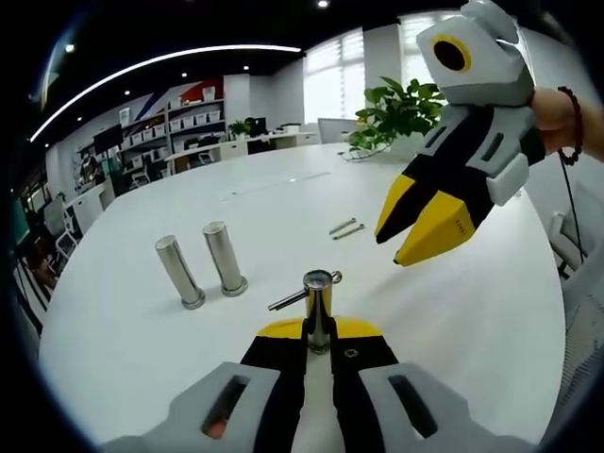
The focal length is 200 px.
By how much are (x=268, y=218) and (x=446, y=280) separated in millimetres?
248

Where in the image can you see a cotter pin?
[300, 295]

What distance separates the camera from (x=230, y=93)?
4.070 m

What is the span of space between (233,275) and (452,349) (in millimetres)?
186

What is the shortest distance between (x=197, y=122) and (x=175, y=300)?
5342mm

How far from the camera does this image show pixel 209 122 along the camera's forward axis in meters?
3.985

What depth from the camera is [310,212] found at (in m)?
0.306

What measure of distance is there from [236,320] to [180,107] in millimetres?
5506

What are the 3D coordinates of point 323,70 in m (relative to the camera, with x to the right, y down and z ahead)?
(0.180, -3.241, 3.107)

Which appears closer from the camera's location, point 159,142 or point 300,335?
point 300,335

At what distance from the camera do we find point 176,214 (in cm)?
32.7

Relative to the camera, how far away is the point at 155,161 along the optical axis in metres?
3.441

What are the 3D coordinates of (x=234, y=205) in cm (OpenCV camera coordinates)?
(-14.7, -4.5, 34.6)

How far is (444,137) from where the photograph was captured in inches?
4.12

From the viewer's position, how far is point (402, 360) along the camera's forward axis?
0.104 metres

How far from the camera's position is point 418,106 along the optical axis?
568mm

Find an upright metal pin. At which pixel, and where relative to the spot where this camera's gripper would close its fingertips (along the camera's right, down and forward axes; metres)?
[318,306], offset (-0.001, -0.021, -0.022)

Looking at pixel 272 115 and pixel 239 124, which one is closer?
pixel 239 124

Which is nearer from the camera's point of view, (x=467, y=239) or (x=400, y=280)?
(x=467, y=239)
